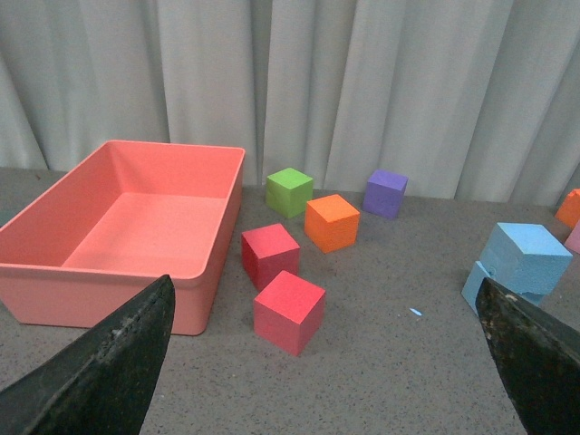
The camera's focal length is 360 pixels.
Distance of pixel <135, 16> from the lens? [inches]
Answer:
Approx. 23 in.
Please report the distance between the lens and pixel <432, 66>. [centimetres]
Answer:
Approx. 59 cm.
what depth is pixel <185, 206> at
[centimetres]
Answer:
Approx. 65 cm.
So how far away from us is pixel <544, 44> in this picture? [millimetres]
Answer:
Approx. 571 mm.
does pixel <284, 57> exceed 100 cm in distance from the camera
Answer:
No.
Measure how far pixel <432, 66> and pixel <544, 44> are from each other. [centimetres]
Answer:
Approx. 17 cm.
